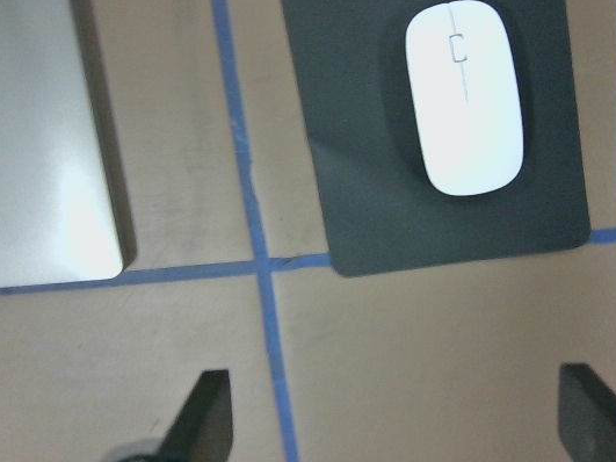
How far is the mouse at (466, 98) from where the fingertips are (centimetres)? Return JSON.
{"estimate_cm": 17.9}
